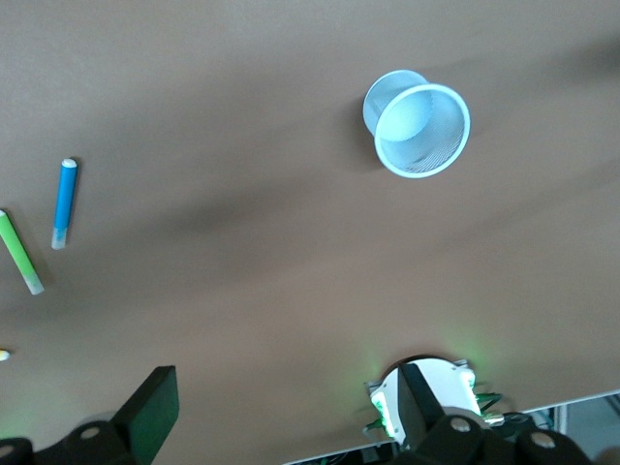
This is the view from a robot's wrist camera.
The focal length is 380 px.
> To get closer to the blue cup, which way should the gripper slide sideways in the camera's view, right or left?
right
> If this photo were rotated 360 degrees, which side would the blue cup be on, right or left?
right
